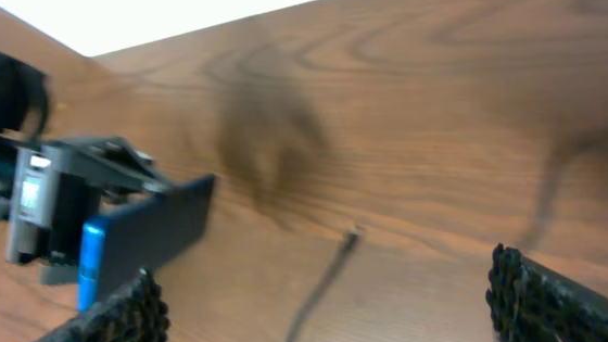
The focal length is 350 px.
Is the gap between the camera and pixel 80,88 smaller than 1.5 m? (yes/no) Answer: yes
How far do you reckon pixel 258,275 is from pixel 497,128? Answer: 0.295 m
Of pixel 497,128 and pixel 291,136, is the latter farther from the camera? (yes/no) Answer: yes
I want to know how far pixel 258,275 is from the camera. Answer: 0.408 m
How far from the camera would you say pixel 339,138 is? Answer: 0.410 m
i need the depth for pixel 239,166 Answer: 0.482 m
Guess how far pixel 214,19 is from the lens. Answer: 0.637 m
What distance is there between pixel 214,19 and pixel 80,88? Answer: 0.436 m
